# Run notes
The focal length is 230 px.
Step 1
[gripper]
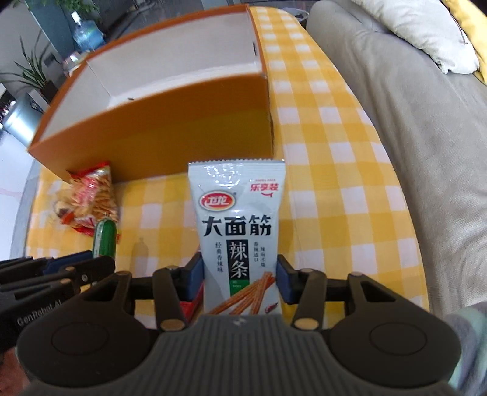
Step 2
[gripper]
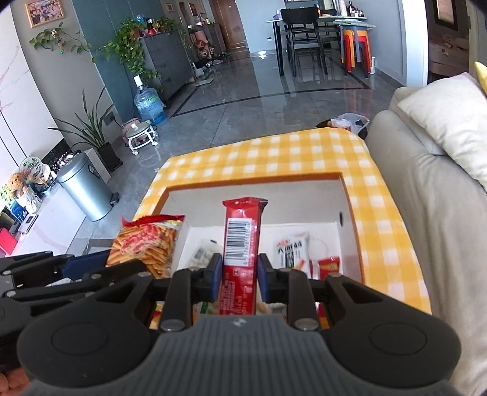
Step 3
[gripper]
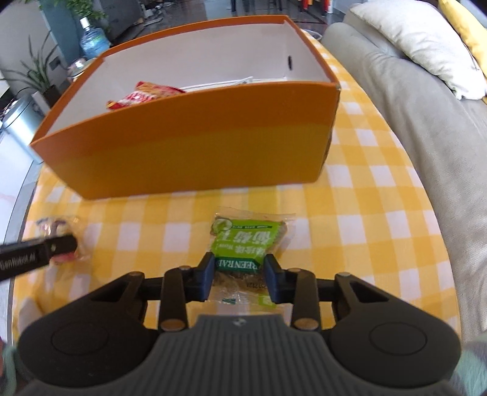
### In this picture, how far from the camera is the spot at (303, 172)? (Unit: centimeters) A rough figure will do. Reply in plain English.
In camera coordinates, the spot at (303, 172) has a depth of 21cm.

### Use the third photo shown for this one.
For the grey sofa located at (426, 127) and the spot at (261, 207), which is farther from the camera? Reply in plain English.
Of the grey sofa located at (426, 127) and the spot at (261, 207), the one farther from the camera is the grey sofa located at (426, 127).

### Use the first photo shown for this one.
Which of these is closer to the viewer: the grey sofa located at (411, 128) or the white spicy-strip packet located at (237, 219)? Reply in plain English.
Comparing the grey sofa located at (411, 128) with the white spicy-strip packet located at (237, 219), the nearer to the camera is the white spicy-strip packet.

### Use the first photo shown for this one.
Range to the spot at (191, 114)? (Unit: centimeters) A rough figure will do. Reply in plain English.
Looking through the camera, the spot at (191, 114) is about 18cm away.

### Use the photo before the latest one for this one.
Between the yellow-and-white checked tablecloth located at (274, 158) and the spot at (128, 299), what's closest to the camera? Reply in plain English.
Of the yellow-and-white checked tablecloth located at (274, 158) and the spot at (128, 299), the one in front from the camera's view is the spot at (128, 299).

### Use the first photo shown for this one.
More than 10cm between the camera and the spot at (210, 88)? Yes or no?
yes

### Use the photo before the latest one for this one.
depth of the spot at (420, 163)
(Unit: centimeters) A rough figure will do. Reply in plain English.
Looking through the camera, the spot at (420, 163) is about 46cm away.

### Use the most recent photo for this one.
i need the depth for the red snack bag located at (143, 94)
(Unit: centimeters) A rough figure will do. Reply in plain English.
The camera is separated from the red snack bag located at (143, 94) by 23cm.

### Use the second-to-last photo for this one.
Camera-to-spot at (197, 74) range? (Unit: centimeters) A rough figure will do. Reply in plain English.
The range from the camera to the spot at (197, 74) is 340cm.

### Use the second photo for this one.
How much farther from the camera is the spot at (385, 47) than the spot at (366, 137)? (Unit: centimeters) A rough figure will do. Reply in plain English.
Subtracting the depth of the spot at (366, 137) from that of the spot at (385, 47) gives 81cm.

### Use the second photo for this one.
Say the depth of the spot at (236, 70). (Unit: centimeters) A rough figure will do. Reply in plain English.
Seen from the camera, the spot at (236, 70) lies at a depth of 317cm.

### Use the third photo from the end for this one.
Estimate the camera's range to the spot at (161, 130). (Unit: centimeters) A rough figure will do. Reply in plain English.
The depth of the spot at (161, 130) is 19cm.

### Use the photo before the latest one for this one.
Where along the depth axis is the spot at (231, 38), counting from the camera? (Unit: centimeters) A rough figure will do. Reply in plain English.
The image puts the spot at (231, 38) at a depth of 446cm.

